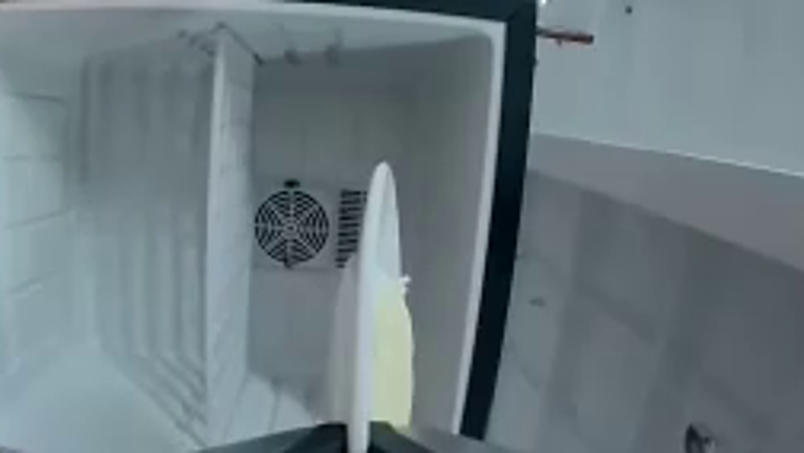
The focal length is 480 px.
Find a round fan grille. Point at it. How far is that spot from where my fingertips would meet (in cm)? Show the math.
Where the fingertips would meet: pixel (374, 420), depth ≈ 11.0 cm
Round fan grille: pixel (288, 218), depth ≈ 51.4 cm
Ahead = object depth − fingertip depth = 51.4 − 11.0 = 40.4 cm
Right of the fingertips ≈ -6.5 cm
Down from the fingertips ≈ -3.2 cm
Straight-line distance = √(ahead² + right² + down²) = √(40.4² + (-6.5)² + (-3.2)²) = 41.0 cm
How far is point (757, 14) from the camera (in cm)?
232.0
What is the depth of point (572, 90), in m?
4.719
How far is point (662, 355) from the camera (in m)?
3.028
